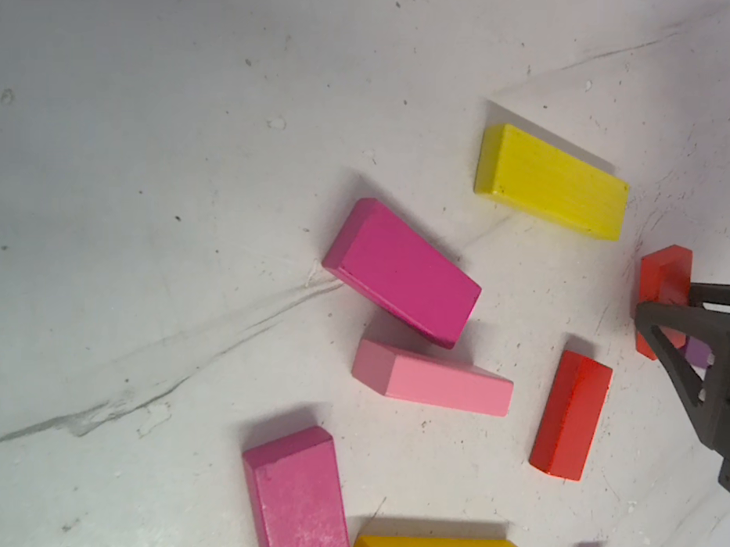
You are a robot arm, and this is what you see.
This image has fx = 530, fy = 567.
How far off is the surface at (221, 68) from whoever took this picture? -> 18.4 cm
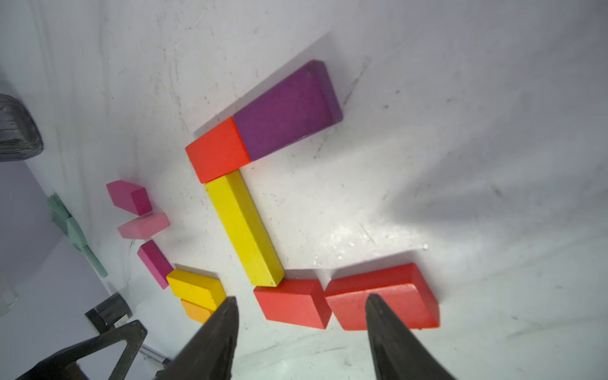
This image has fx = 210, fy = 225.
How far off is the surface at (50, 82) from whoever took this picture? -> 27.3 cm
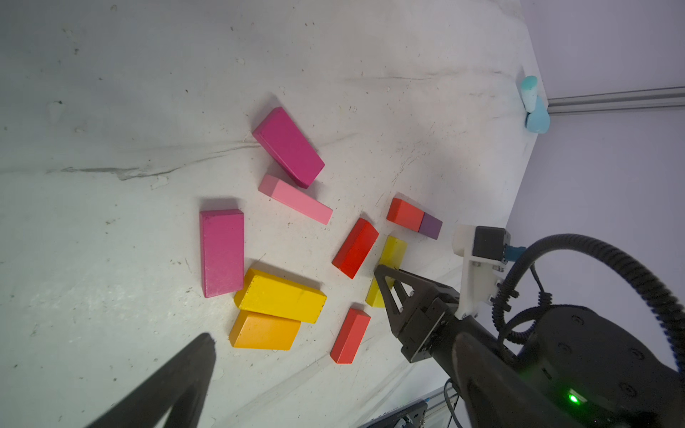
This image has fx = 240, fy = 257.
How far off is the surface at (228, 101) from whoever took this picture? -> 17.6 cm
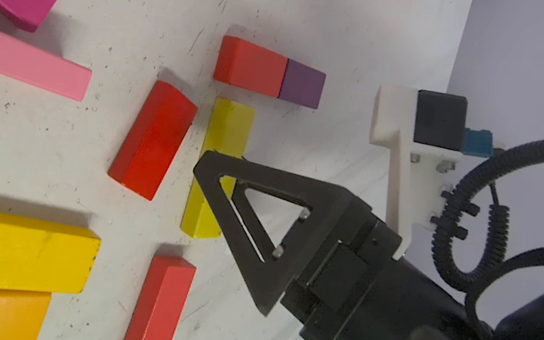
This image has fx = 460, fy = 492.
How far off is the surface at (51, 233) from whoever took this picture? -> 22.3 cm
